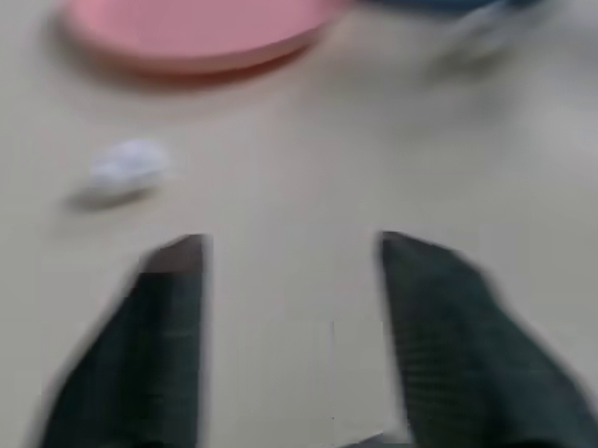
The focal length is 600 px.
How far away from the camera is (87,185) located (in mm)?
283

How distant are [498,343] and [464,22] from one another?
0.352 metres

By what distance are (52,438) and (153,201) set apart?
0.727 feet

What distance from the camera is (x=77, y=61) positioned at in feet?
1.181

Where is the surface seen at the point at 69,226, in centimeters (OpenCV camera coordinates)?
(-10.5, 0.1, 26.5)

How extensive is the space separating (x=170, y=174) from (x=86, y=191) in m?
0.041

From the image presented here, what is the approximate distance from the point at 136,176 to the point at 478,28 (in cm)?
22.8

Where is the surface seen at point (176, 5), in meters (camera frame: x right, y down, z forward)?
(-0.084, -0.151, 0.402)

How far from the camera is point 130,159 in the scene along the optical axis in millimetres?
269

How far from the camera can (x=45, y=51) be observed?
0.369 metres

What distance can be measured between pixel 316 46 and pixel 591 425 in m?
0.334

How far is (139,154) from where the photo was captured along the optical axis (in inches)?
10.65

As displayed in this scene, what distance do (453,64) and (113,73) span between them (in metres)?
0.201

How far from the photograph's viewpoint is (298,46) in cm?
35.1

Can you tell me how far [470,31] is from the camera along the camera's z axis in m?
0.370

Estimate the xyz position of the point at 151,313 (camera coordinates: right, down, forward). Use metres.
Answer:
(-0.018, 0.011, 0.072)

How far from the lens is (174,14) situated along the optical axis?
0.393 m

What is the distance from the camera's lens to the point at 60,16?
0.401m
